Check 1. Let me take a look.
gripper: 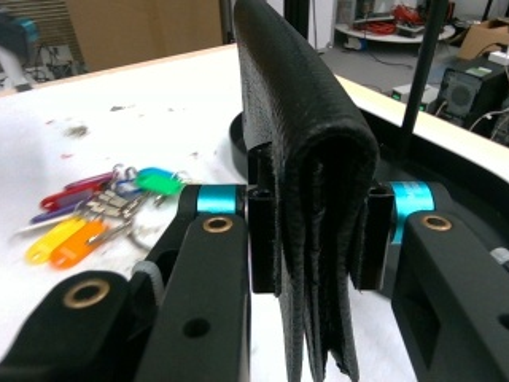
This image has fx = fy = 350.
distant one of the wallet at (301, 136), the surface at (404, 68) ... surface at (404, 68)
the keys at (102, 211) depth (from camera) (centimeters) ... 29.6
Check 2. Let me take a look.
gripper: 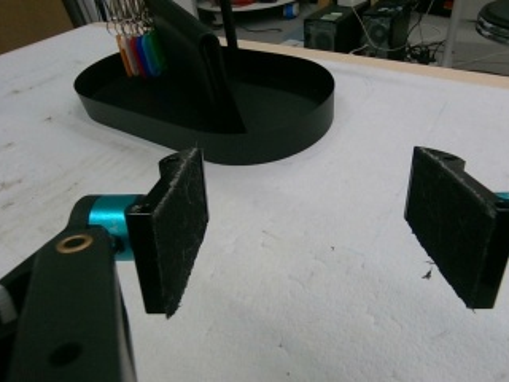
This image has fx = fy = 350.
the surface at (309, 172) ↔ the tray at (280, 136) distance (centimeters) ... 3.6
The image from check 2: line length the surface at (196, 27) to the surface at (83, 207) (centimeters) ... 22.0
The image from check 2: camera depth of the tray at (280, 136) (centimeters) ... 26.6
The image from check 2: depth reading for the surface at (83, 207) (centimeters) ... 9.0
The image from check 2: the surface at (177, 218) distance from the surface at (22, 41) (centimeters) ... 207.6
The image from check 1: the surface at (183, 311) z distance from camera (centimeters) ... 5.3
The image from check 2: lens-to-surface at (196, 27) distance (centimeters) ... 26.8
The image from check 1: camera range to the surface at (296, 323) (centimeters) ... 8.7
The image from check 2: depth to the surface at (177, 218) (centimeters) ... 9.0
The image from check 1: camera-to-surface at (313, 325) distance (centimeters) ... 8.6
